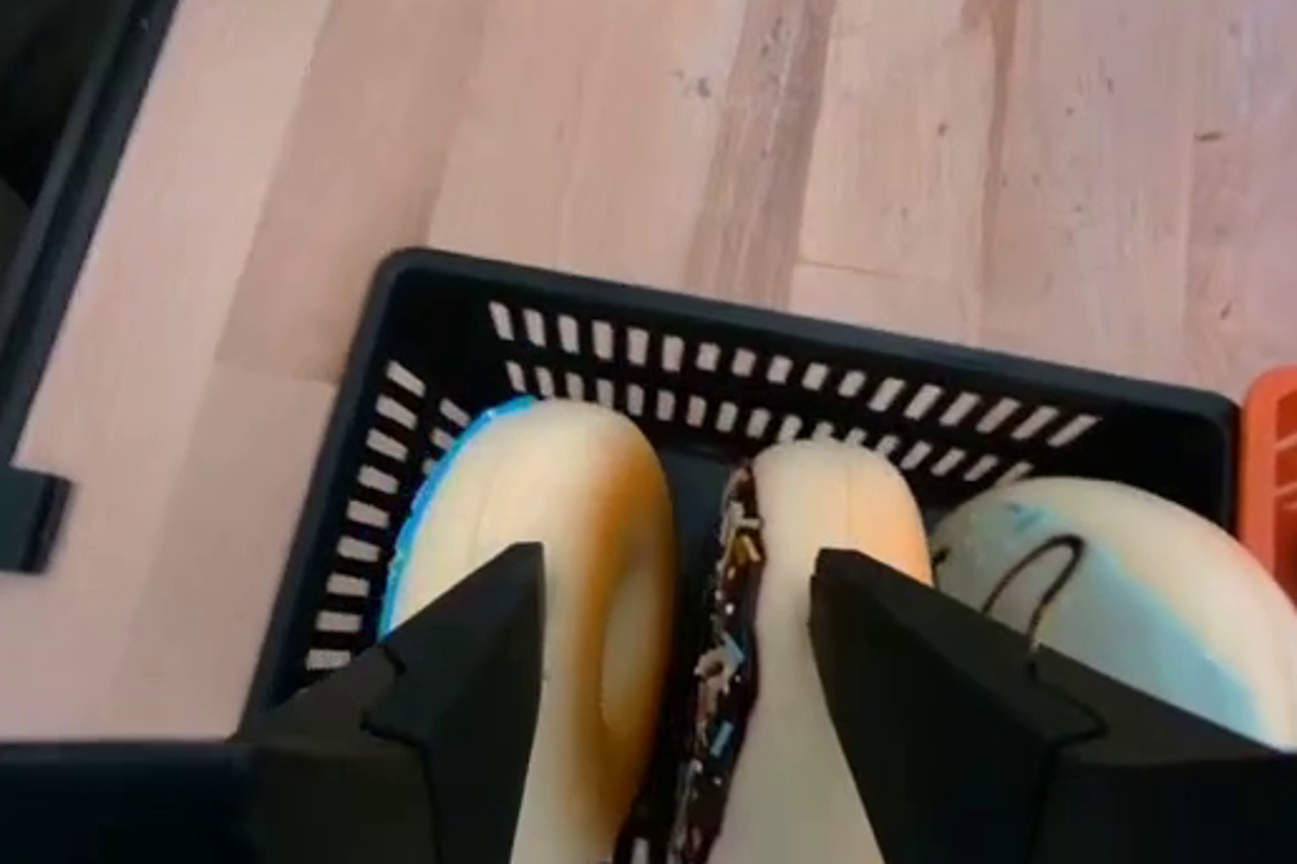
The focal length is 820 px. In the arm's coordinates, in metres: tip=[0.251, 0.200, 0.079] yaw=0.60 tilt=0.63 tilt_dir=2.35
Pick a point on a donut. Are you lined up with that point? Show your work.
Donut: pixel (550, 477)
Spot straight below the gripper: (682, 594)
Error right in the picture ≈ -0.018 m
Error up in the picture ≈ 0.016 m
Picture right, in the arm's axes = (cos(yaw), sin(yaw)) = (cos(0.60), sin(0.60)) = (0.825, 0.565)
Picture up, in the arm's axes = (-sin(yaw), cos(yaw)) = (-0.565, 0.825)
Move = error right × picture right + error up × picture up = -0.018 × (0.825, 0.565) + 0.016 × (-0.565, 0.825) = (-0.024, 0.003) m
Goal = tip + move = (0.251, 0.200) + (-0.024, 0.003) = (0.227, 0.203) m
Length of the move = √((-0.024)² + 0.003²) = 0.024 m
Lined up (within 0.02 m)? 0.024 ≥ 0.02, so no
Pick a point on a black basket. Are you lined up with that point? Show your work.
Black basket: pixel (734, 379)
Spot straight below the gripper: (682, 594)
Error right in the picture ≈ 0.011 m
Error up in the picture ≈ 0.044 m
Picture right, in the arm's axes = (cos(yaw), sin(yaw)) = (cos(0.60), sin(0.60)) = (0.825, 0.565)
Picture up, in the arm's axes = (-sin(yaw), cos(yaw)) = (-0.565, 0.825)
Move = error right × picture right + error up × picture up = 0.011 × (0.825, 0.565) + 0.044 × (-0.565, 0.825) = (-0.016, 0.043) m
Goal = tip + move = (0.251, 0.200) + (-0.016, 0.043) = (0.235, 0.243) m
Length of the move = √((-0.016)² + 0.043²) = 0.046 m
Lined up (within 0.02 m)? 0.046 ≥ 0.02, so no
